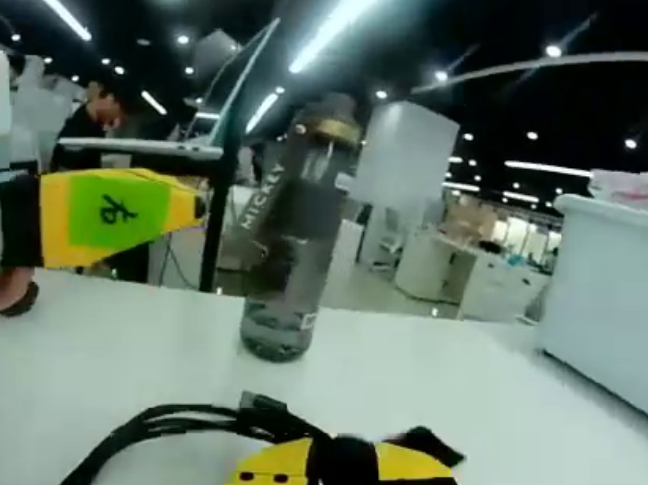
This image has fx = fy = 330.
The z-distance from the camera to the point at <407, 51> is 3.55 metres.
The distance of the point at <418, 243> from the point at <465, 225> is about 0.73 metres.
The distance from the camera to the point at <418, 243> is 3.68 metres.
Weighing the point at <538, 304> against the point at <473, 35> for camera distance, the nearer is the point at <538, 304>.
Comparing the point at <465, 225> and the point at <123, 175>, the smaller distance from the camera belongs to the point at <123, 175>.
